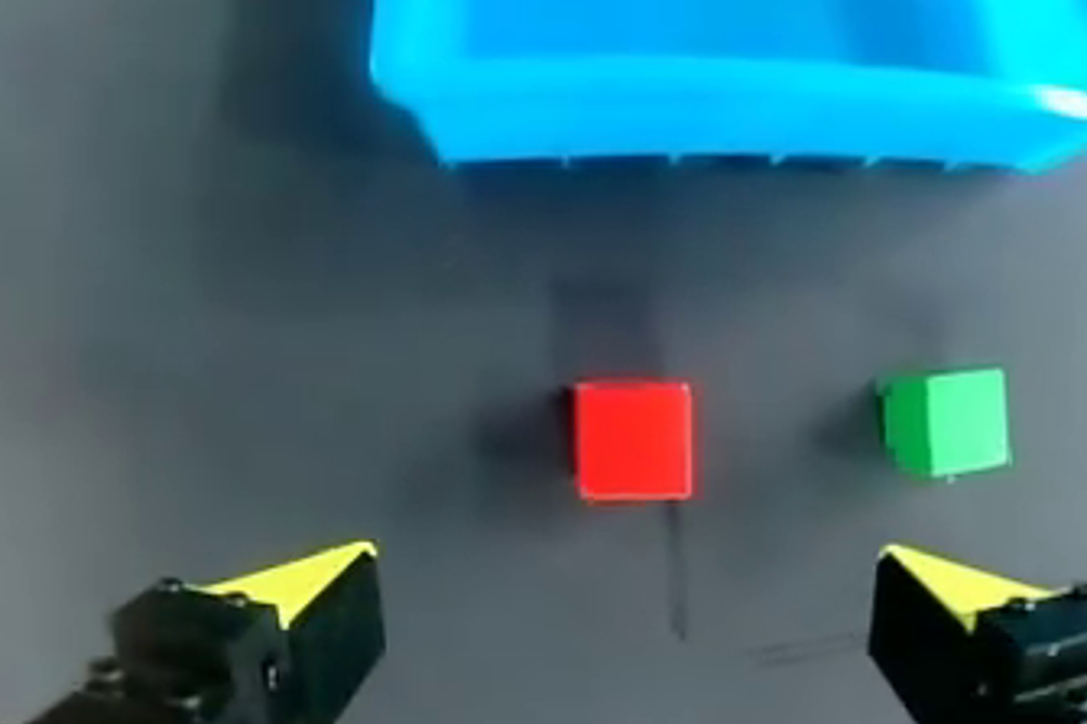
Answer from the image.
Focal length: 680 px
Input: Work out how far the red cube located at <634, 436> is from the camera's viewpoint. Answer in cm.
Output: 17.5 cm
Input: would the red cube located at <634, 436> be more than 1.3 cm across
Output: yes
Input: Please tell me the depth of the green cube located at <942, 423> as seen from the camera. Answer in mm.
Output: 184 mm
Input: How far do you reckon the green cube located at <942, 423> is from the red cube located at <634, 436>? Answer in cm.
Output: 9.1 cm
